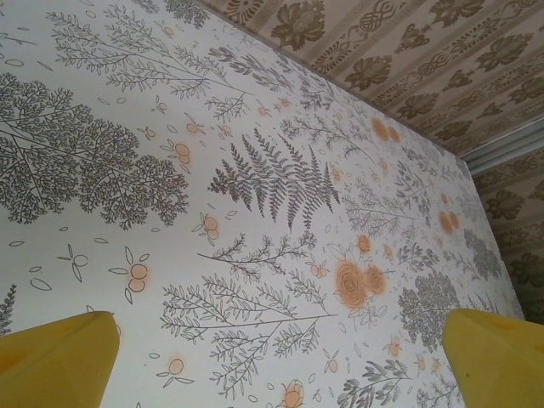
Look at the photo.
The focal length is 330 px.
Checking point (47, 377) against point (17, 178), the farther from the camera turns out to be point (17, 178).
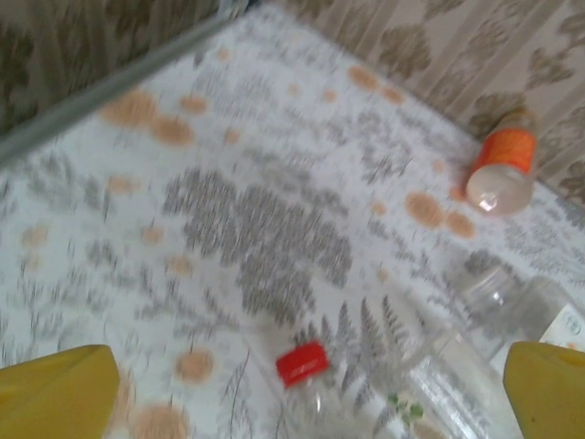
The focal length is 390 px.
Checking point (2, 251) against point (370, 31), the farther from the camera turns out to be point (370, 31).
